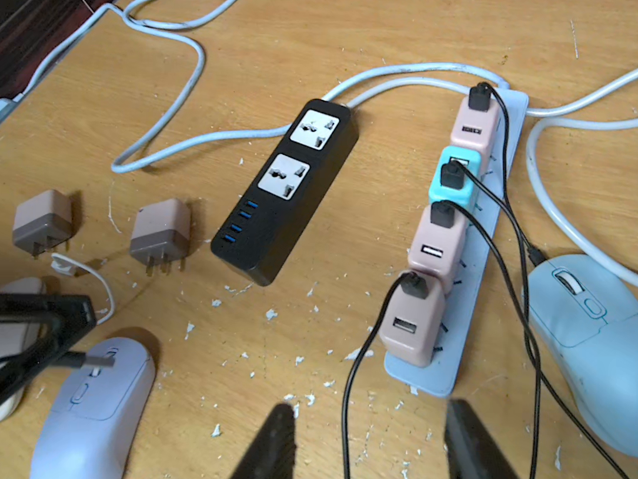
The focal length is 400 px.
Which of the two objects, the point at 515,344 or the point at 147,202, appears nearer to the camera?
the point at 515,344

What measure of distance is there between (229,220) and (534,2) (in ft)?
1.208

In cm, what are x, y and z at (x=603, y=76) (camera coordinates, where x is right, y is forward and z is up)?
(25.3, 31.4, 13.4)

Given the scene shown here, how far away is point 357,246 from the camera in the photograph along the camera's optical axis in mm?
318

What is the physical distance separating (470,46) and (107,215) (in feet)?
1.297

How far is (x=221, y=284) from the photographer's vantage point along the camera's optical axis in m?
0.342

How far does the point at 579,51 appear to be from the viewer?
0.332 meters

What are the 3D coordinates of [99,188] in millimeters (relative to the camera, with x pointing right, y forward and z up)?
(-225, 433, 52)

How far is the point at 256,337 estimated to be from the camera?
31.3 cm

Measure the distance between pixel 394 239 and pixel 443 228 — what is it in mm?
85

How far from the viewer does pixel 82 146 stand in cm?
46.9

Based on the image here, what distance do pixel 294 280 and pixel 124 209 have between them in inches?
7.90

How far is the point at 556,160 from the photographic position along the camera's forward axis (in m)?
0.297

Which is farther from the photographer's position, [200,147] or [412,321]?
[200,147]

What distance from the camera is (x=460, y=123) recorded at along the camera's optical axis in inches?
9.92

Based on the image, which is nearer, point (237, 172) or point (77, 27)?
point (237, 172)

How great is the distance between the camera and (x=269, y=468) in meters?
0.079
